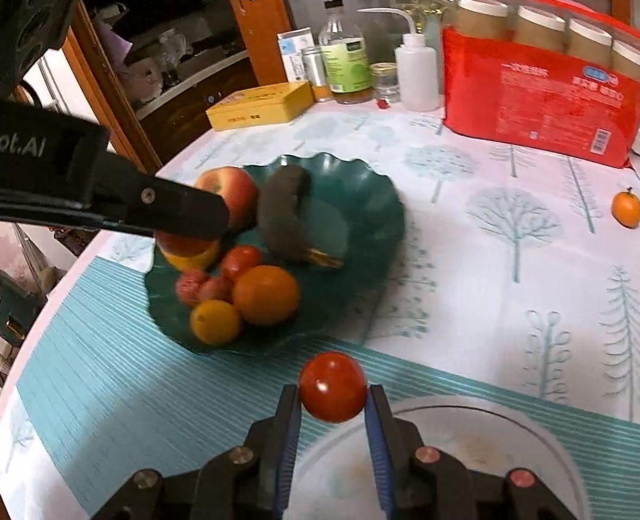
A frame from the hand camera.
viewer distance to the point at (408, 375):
18.5 centimeters
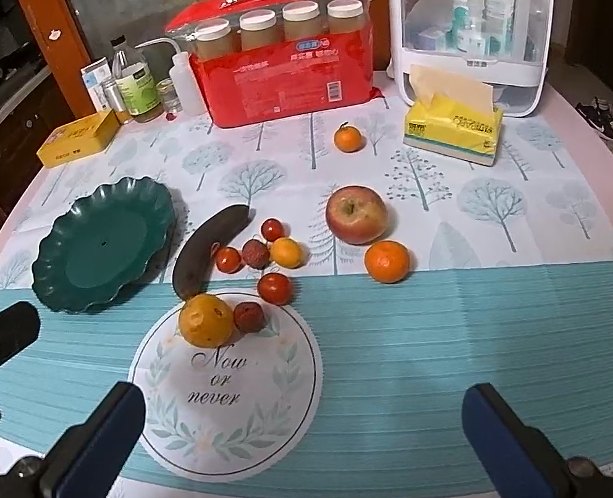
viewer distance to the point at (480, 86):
49.0 centimeters
